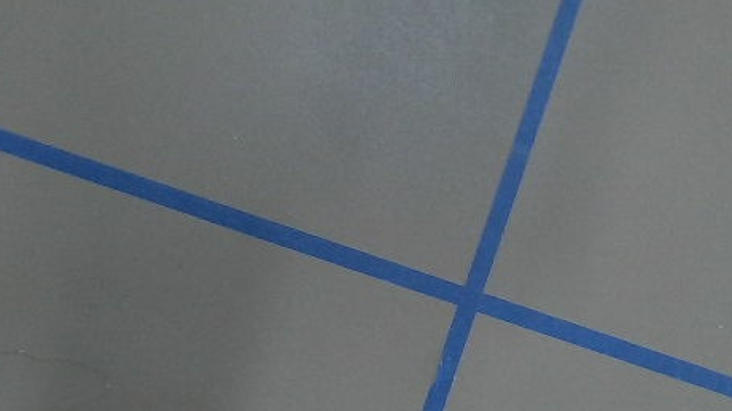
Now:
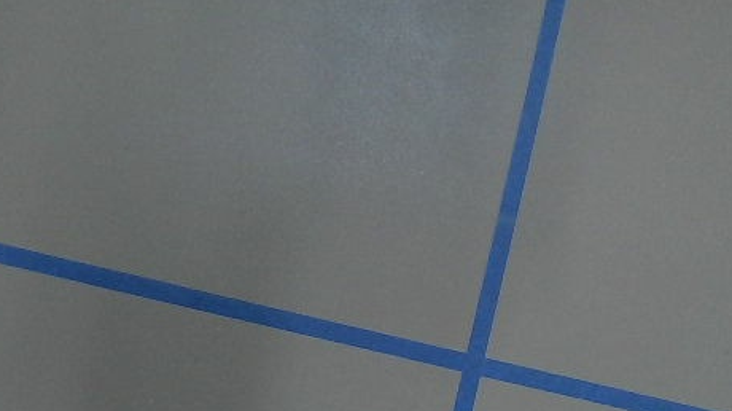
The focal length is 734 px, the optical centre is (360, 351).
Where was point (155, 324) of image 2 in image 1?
[138, 223]
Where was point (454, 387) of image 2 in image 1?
[448, 321]
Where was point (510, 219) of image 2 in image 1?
[523, 149]
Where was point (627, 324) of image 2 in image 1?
[635, 272]
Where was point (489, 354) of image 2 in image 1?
[487, 290]
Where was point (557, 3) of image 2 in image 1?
out of view
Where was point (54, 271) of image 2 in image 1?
[35, 156]
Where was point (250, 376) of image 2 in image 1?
[234, 289]
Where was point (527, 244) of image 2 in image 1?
[539, 178]
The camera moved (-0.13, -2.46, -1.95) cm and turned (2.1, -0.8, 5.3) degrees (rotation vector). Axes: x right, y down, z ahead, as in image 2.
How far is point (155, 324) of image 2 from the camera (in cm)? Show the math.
Match in image 1: (138, 223)
Lens distortion: small
Without the rotation = (138, 223) rotated by (-2.1, 0.8, -5.3) degrees = (141, 271)
Shift in y = 271 - 324 = -53 px
Pixels from centre = 271 - 351 = -80 px
Depth = (focal length * move down - pixels from centre * move ahead) / shift = (734 * (-2.46) - (-80) * (-1.95)) / (-53) = (-1805.64 - 156) / (-53) = -1961.64 / (-53) = 37.0 cm
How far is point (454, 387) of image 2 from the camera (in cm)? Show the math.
Match in image 1: (448, 321)
Lens distortion: small
Without the rotation = (448, 321) rotated by (-2.1, 0.8, -5.3) degrees = (456, 339)
Shift in y = 339 - 387 = -48 px
Pixels from centre = 339 - 351 = -12 px
Depth = (focal length * move down - pixels from centre * move ahead) / shift = (734 * (-2.46) - (-12) * (-1.95)) / (-48) = (-1805.64 - 23.4) / (-48) = -1829.04 / (-48) = 38.1 cm
